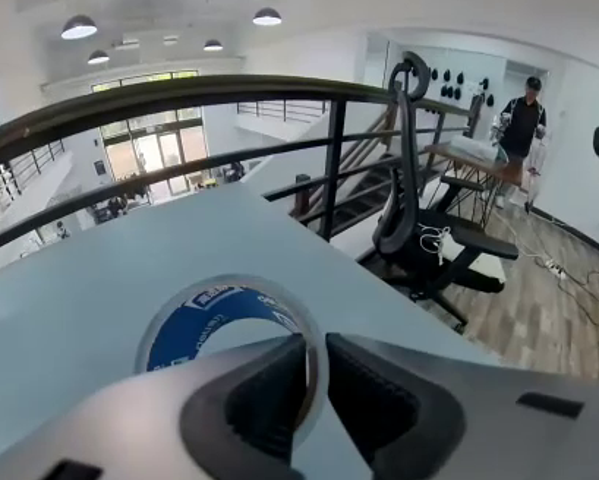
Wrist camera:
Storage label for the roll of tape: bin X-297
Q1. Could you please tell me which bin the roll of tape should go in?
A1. The roll of tape should go in bin X-297.

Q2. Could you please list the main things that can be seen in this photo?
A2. There is a roll of tape, a light blue tabletop, a black office chair, a black railing, a person, hanging lamps and a gripper.

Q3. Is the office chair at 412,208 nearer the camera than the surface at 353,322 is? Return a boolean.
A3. False

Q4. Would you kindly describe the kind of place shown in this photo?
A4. An upper-floor indoor workspace with railings

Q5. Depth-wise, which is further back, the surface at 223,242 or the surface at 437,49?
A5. In terms of distance to the camera, between the surface at 223,242 and the surface at 437,49 the larger belongs to the surface at 437,49.

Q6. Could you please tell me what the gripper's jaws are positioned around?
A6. The edge of a tape roll

